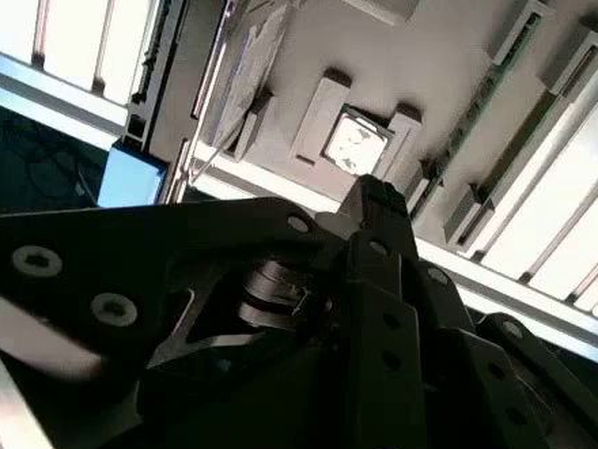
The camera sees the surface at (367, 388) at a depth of 7 cm.
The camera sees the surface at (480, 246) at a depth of 37 cm.
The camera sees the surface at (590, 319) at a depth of 38 cm.
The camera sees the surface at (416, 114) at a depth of 33 cm.
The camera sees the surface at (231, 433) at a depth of 7 cm.
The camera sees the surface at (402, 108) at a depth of 33 cm.
